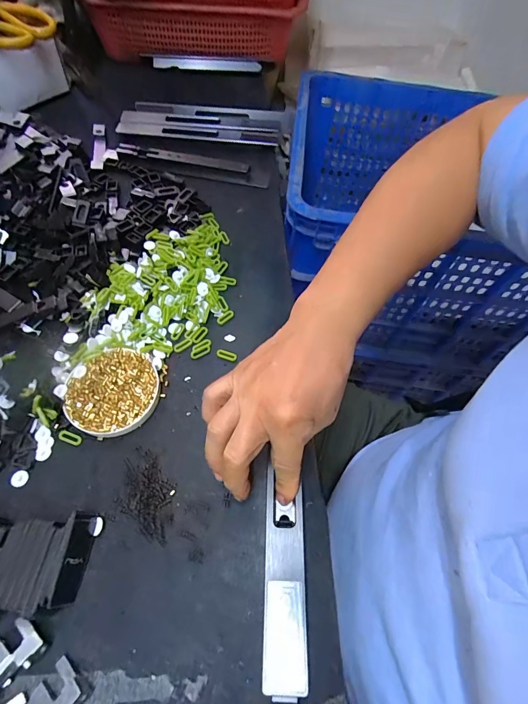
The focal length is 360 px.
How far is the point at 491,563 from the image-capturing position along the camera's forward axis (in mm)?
185

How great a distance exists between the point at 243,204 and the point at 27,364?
29.1 centimetres

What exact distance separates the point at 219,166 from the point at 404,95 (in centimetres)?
33.3

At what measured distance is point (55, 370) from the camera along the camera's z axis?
0.31 meters

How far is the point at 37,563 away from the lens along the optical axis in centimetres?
23.0

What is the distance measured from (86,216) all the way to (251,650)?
41.5 cm

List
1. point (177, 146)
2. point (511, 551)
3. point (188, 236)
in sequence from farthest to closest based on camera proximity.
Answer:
point (177, 146), point (188, 236), point (511, 551)

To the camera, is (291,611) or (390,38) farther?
(390,38)

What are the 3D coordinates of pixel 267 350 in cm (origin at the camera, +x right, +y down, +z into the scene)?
(0.3, -0.1, 25.0)

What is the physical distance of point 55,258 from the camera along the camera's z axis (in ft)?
1.17

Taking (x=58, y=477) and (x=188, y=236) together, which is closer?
(x=58, y=477)

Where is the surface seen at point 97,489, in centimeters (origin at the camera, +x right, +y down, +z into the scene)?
(-12.7, 10.4, 27.3)

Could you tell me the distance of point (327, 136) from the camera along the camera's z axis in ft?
2.07

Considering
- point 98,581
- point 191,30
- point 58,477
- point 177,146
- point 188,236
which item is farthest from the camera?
point 191,30

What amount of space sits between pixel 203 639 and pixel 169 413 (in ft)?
0.51

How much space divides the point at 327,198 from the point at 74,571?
2.359ft

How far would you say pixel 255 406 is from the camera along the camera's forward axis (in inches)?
9.00

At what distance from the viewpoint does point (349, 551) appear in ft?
0.96

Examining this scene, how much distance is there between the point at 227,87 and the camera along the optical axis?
63.0 centimetres

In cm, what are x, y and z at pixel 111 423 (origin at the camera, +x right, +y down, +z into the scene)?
(-12.1, 5.6, 28.5)

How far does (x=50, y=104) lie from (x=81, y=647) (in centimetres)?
69.0

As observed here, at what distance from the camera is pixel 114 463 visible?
28.3 cm

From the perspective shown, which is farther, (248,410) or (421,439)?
(421,439)
